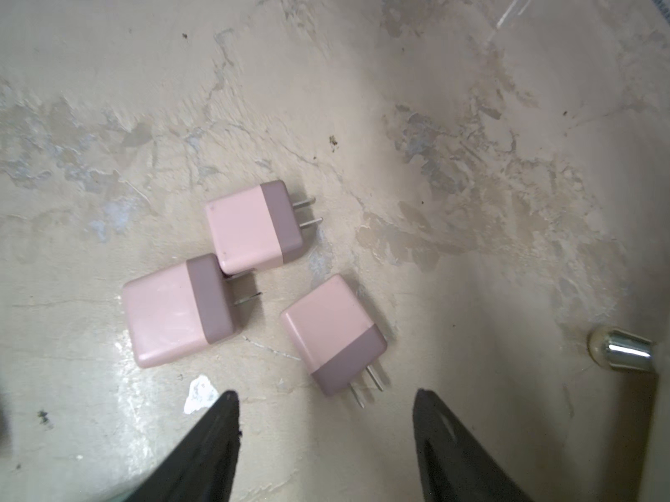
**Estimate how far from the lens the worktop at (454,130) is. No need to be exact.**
Close to 227 millimetres.

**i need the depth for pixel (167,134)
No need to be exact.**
184 millimetres, roughly.

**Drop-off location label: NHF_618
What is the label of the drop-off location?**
The drop-off location label is NHF_618.

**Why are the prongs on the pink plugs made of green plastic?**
The prongs aren't green plastic; they are thin and look like silvery metal.

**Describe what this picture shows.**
Three pink plug-in chargers with metal prongs lie on a worn, pale surface, with two dark gripper fingers at the bottom edge.

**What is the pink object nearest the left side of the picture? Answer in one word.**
Charger

